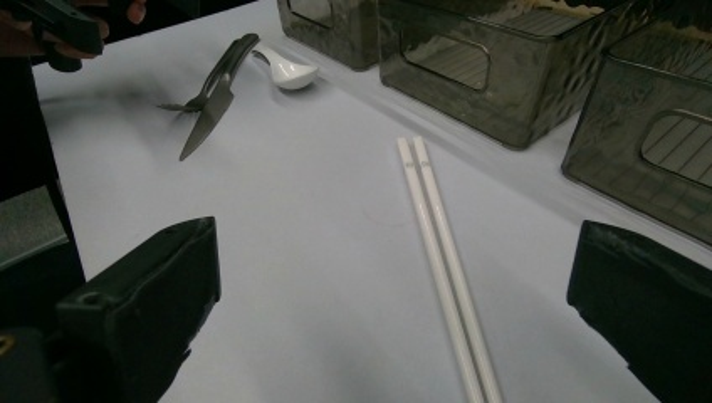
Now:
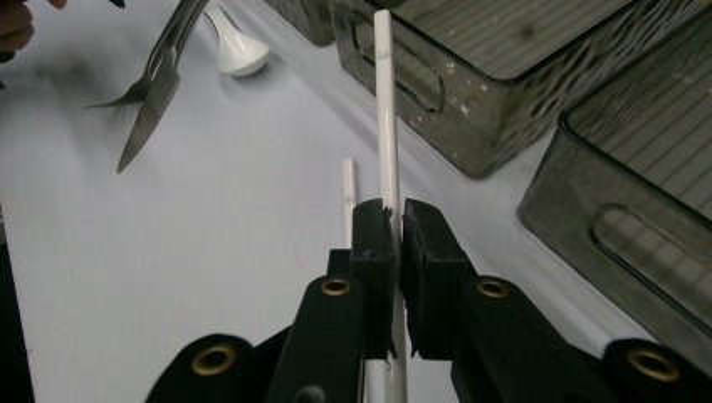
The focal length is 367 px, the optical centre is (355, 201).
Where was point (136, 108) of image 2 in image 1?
[195, 116]
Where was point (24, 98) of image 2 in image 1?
[86, 114]
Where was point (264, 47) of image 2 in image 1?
[312, 68]
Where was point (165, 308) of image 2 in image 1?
[237, 259]
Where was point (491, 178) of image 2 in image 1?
[530, 149]
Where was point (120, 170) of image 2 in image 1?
[182, 159]
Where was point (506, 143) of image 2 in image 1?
[544, 112]
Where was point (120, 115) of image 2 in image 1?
[179, 121]
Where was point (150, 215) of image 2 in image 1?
[214, 190]
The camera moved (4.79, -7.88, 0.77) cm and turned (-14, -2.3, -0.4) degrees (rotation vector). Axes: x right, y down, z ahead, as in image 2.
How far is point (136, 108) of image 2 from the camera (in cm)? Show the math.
In image 1: (195, 116)
Lens distortion: small
With the camera's turn undone = (195, 116) rotated by (14, 2.3, 0.4) degrees = (199, 15)
Shift in y = 15 - 108 = -93 px
Pixels from centre = 15 - 201 = -186 px
Depth = (focal length * move down - pixels from centre * move ahead) / shift = (367 * (-7.88) - (-186) * 0.77) / (-93) = (-2891.96 - (-143.22)) / (-93) = -2748.74 / (-93) = 29.6 cm
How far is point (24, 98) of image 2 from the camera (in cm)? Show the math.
In image 1: (86, 114)
Lens distortion: small
With the camera's turn undone = (86, 114) rotated by (14, 2.3, 0.4) degrees = (85, 14)
Shift in y = 14 - 98 = -84 px
Pixels from centre = 14 - 201 = -187 px
Depth = (focal length * move down - pixels from centre * move ahead) / shift = (367 * (-7.88) - (-187) * 0.77) / (-84) = (-2891.96 - (-143.99)) / (-84) = -2747.97 / (-84) = 32.7 cm
